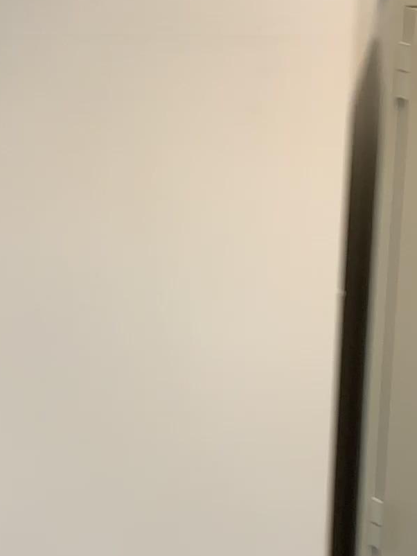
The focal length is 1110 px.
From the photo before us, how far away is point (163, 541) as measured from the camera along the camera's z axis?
207cm

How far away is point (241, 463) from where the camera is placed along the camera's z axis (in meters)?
2.04

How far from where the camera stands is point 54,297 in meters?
2.05

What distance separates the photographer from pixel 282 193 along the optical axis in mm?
2000

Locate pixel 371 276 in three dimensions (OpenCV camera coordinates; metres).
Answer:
(0.29, 0.00, 2.00)

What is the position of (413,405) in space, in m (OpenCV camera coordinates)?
(0.37, 0.23, 1.99)

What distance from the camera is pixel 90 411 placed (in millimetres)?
2064

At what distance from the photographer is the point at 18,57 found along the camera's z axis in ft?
6.63

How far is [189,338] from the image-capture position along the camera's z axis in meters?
2.03

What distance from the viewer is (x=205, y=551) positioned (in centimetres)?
207

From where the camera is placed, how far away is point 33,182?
2040 mm

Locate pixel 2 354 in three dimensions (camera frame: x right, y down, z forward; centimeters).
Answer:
(-39, 14, 207)
